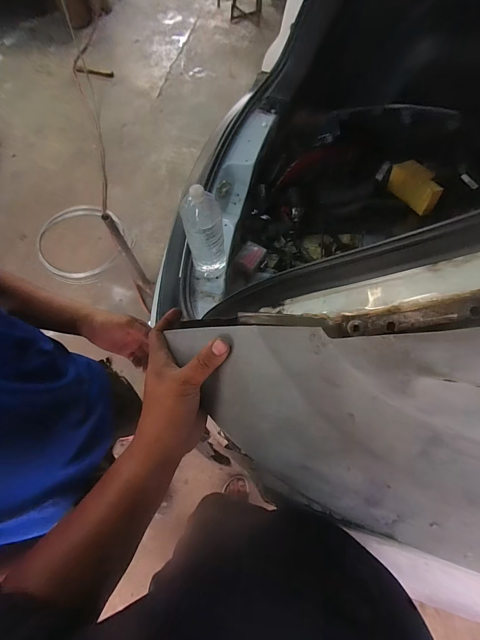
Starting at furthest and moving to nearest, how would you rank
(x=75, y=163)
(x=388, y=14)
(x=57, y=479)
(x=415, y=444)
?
(x=75, y=163)
(x=388, y=14)
(x=57, y=479)
(x=415, y=444)

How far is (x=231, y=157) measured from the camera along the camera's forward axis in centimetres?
105.8

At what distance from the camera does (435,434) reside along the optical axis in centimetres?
27.2

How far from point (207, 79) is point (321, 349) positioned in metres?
2.429

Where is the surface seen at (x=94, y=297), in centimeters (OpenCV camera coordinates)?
(-71.7, -11.2, 152.0)

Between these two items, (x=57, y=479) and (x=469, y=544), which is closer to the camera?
(x=469, y=544)

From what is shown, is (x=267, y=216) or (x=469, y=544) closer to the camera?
(x=469, y=544)

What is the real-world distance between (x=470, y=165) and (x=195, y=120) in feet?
5.350

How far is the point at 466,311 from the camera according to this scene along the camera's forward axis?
24.3 centimetres

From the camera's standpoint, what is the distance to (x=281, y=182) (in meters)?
1.139

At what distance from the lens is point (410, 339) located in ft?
0.805

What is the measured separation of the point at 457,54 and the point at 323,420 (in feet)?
4.137

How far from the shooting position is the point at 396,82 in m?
1.062

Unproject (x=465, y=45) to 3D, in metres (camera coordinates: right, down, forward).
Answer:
(0.672, -0.820, 0.919)

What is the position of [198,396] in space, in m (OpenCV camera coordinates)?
(-0.045, 0.082, 0.328)

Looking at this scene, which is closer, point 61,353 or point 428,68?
point 61,353

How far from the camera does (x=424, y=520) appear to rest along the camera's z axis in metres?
0.298

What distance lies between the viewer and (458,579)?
0.467m

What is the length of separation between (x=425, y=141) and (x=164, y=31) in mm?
2086

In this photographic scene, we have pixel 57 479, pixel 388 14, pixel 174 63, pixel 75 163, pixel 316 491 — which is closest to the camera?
pixel 316 491

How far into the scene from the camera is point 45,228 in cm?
164.6

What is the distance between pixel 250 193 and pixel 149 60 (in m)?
1.687

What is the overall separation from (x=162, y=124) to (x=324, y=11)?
1242 mm
